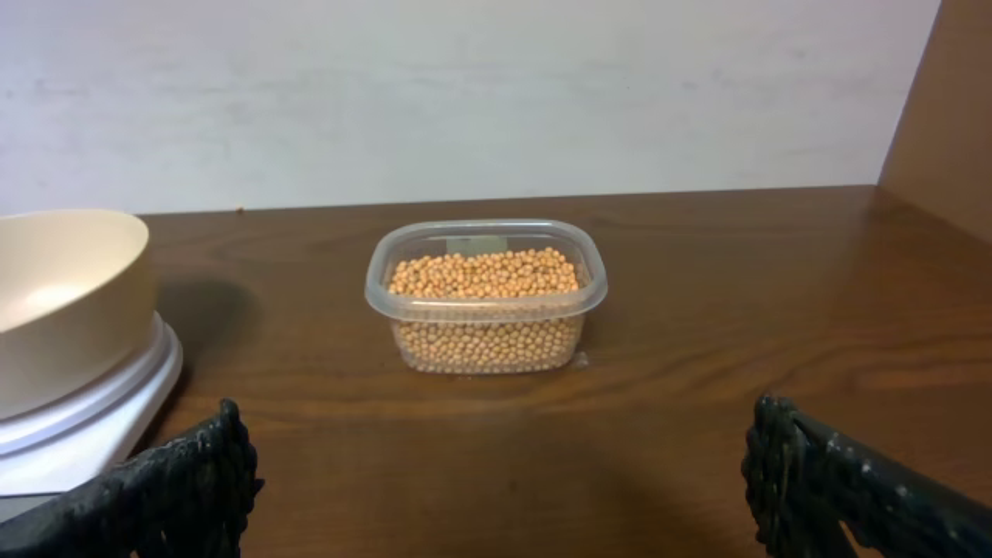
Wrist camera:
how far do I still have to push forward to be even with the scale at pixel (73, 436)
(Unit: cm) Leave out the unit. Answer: 14
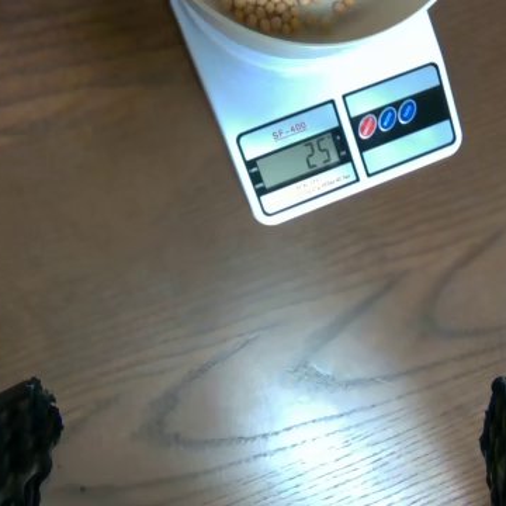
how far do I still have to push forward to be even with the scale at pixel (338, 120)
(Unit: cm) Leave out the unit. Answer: 23
